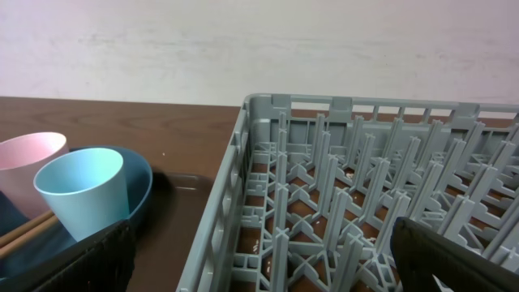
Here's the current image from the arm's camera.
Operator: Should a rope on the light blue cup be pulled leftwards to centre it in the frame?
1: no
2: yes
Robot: 1
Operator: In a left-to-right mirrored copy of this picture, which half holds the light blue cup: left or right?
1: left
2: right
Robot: 2
